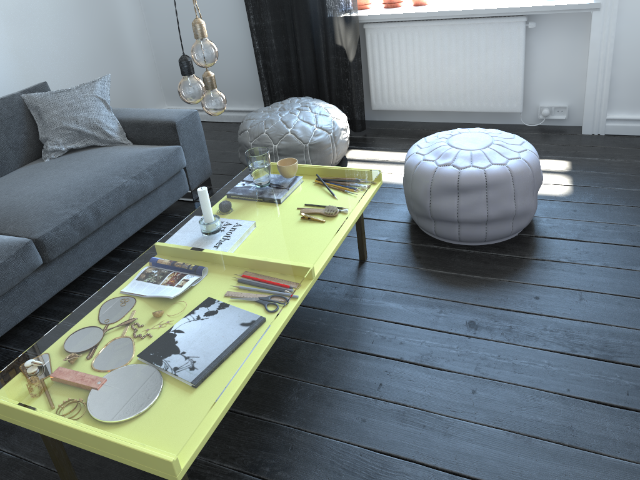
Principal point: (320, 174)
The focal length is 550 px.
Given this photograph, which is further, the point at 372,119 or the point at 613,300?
the point at 372,119

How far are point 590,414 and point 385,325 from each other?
2.27 feet

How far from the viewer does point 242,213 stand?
39.2 ft

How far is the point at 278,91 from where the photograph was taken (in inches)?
152

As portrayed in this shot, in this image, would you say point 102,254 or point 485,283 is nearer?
point 485,283

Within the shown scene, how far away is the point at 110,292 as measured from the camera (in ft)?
39.0

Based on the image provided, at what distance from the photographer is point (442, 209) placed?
90.8 inches

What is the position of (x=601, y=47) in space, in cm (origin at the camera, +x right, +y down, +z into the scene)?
(157, -71, 308)

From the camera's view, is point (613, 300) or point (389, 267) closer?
point (613, 300)

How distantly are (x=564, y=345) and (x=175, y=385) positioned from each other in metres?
9.92

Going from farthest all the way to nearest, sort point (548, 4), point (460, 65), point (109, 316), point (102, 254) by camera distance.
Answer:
1. point (109, 316)
2. point (460, 65)
3. point (548, 4)
4. point (102, 254)

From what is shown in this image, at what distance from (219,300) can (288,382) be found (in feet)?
32.1

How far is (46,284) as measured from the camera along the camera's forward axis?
7.28ft

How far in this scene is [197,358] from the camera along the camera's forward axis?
34.9ft

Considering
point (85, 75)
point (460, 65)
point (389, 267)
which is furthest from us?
point (85, 75)

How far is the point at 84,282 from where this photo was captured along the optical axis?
8.12ft

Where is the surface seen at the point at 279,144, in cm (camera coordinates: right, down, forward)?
(-23, -16, 304)

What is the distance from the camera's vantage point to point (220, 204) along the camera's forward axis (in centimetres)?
1209

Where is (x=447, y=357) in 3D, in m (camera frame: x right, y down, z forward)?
(0.42, 0.60, 1.81)

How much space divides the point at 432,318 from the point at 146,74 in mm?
3189

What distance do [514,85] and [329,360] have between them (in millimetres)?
2256

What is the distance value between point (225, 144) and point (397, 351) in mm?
2386

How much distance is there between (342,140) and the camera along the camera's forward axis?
10.5 feet
